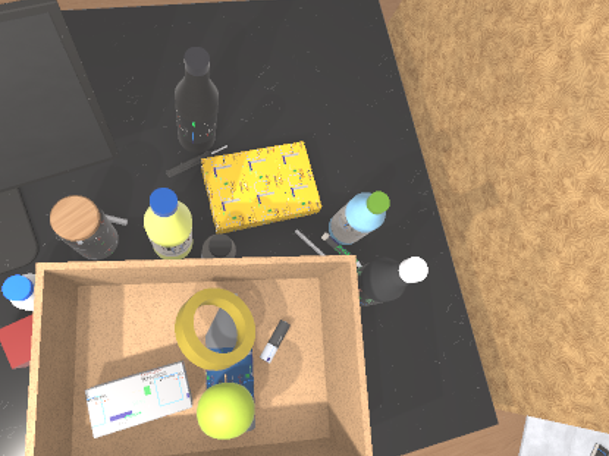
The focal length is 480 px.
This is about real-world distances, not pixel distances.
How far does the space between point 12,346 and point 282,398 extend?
0.376m

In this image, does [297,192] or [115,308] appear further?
[297,192]

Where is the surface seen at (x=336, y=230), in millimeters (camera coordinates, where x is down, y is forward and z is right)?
(6, 774, 51)

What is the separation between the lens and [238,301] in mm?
672

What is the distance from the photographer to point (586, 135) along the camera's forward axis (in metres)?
0.630

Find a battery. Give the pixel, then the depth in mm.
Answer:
(275,340), 730 mm

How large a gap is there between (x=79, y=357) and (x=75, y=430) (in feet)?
0.320

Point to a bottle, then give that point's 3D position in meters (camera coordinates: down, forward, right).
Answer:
[358,217], at (-0.014, 0.691, 0.077)

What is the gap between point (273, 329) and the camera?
0.751 meters

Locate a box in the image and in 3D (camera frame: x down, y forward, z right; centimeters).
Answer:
(138,399), at (22.1, 61.6, -21.2)

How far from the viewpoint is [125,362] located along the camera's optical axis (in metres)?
0.695

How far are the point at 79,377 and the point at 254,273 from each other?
286 mm

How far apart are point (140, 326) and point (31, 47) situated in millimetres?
429

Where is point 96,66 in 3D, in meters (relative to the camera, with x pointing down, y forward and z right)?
(-0.263, 0.789, -0.341)

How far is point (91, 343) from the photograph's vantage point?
0.691 metres

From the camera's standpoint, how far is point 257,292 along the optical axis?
75.9cm

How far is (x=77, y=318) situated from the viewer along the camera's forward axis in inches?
27.33

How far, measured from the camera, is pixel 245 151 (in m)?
0.776
